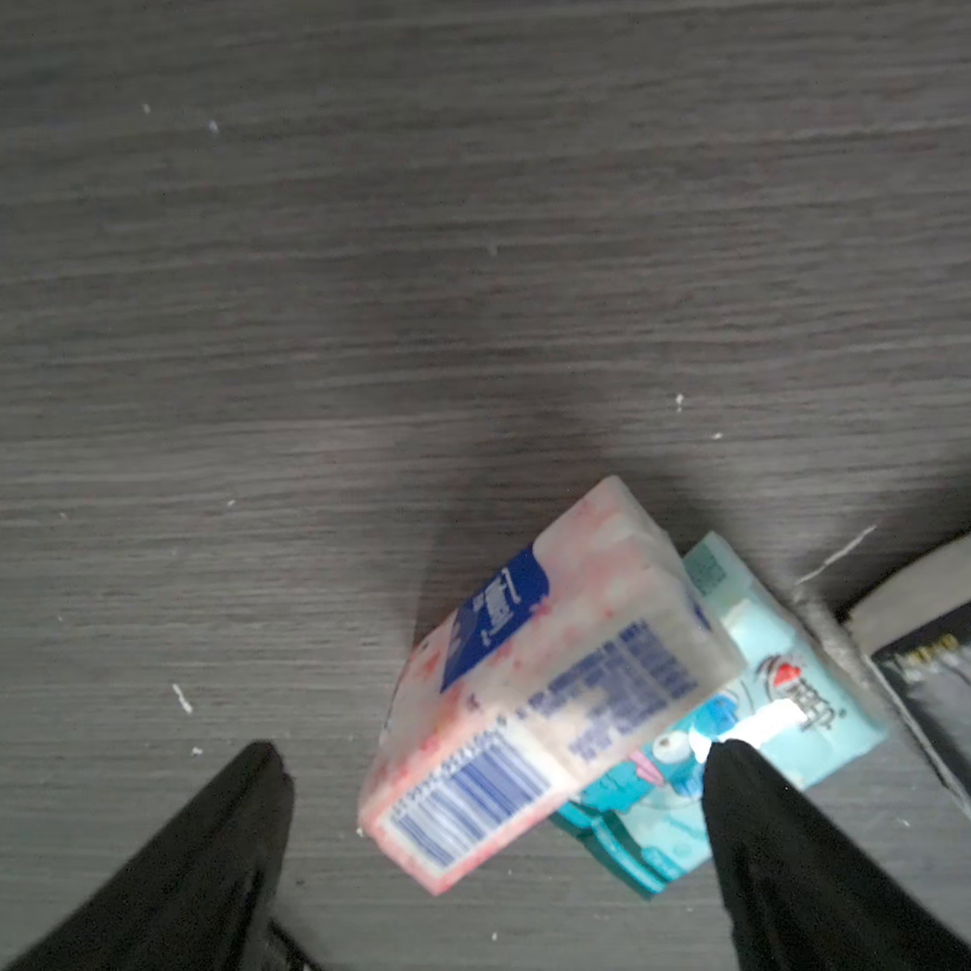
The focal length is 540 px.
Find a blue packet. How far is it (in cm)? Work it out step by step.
Location: (636, 817)
Endpoints: (572, 834), (802, 630)
Size in pixels = √((802 − 572)² + (834 − 630)²) = 307 px
Physical size ≈ 6.9 cm
Distance = focal length × physical size ÷ size in pixels = 540 × 6.9 ÷ 307 = 12.1 cm
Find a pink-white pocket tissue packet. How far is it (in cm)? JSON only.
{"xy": [582, 652], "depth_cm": 9.1}
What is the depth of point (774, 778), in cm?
7.3
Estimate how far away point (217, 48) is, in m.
0.115
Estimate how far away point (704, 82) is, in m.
0.112
